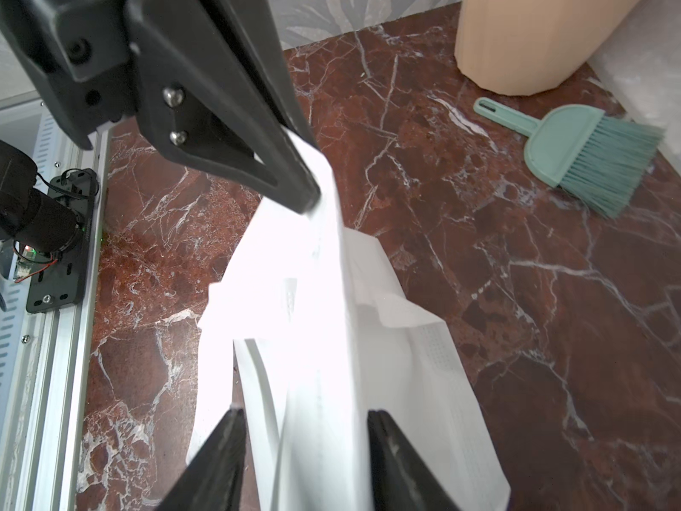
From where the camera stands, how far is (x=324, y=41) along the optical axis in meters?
0.48

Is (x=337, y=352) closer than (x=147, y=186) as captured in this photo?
Yes

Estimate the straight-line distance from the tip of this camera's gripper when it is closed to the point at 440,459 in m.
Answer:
0.23

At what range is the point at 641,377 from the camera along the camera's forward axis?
11.81 inches

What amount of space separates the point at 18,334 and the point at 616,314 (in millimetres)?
670

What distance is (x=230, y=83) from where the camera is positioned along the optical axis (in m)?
0.09

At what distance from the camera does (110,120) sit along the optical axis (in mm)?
114

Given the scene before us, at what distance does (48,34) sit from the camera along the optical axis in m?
0.07

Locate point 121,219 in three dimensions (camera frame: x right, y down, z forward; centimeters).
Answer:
(-30.8, -4.7, 36.7)

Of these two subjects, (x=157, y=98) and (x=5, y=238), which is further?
(x=5, y=238)

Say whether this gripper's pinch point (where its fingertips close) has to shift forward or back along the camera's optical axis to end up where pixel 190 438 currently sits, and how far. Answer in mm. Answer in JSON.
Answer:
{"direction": "forward", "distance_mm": 181}

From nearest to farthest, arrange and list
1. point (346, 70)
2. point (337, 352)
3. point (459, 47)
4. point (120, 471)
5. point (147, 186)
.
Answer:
point (337, 352), point (120, 471), point (147, 186), point (459, 47), point (346, 70)

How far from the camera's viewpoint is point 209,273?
33.8cm

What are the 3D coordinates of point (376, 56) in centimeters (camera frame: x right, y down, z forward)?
(5.2, -29.0, 46.2)

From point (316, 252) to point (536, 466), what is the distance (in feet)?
0.97

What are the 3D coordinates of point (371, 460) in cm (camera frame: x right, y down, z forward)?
(0.8, 5.5, 8.5)

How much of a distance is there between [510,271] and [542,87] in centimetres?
24.4

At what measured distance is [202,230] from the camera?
359 millimetres

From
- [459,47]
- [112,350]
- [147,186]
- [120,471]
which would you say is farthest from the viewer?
[459,47]

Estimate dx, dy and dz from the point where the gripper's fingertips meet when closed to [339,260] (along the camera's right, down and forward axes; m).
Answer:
(0.011, -0.050, 0.012)

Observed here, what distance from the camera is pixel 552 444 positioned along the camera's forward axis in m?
0.28

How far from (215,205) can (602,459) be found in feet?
1.52

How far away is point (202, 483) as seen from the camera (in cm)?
6.0

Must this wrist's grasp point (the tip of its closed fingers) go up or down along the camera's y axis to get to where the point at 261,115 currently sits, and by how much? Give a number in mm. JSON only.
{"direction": "up", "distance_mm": 98}

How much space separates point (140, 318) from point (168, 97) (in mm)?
309

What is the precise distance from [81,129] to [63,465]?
349 mm

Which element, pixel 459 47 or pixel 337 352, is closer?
pixel 337 352
